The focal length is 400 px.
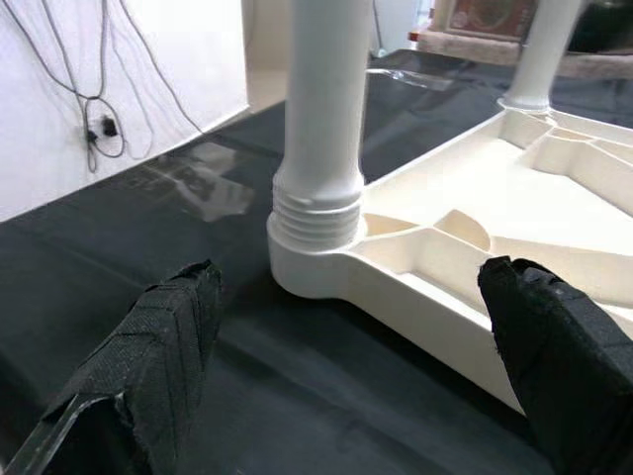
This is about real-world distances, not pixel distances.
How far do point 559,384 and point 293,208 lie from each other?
0.423 ft

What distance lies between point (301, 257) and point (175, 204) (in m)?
0.140

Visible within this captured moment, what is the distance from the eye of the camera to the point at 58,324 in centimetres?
19.4

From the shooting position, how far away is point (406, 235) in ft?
0.686

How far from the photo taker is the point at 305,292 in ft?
0.673

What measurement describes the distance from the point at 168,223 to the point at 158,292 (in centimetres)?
20.3

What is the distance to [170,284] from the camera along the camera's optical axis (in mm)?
82

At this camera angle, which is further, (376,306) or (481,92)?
(481,92)

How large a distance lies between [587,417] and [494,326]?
0.100 ft

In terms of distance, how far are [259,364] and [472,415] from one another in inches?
3.63

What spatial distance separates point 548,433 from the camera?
0.074 m

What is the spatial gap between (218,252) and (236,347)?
0.249 ft

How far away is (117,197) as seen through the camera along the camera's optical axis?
29.2 cm

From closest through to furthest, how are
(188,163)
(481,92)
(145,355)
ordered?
1. (145,355)
2. (188,163)
3. (481,92)

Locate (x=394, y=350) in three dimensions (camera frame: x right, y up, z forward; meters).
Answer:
(0.035, -0.055, 0.189)

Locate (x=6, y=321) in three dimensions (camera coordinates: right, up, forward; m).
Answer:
(-0.153, -0.043, 0.194)

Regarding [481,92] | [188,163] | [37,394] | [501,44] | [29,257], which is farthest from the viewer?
[501,44]

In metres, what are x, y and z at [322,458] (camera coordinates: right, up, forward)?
(0.001, -0.083, 0.147)

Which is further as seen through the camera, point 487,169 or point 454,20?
point 454,20

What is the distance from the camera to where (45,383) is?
169 mm

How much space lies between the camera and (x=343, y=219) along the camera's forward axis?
0.182 metres

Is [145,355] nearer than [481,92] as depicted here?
Yes

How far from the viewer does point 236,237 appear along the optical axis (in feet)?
0.850
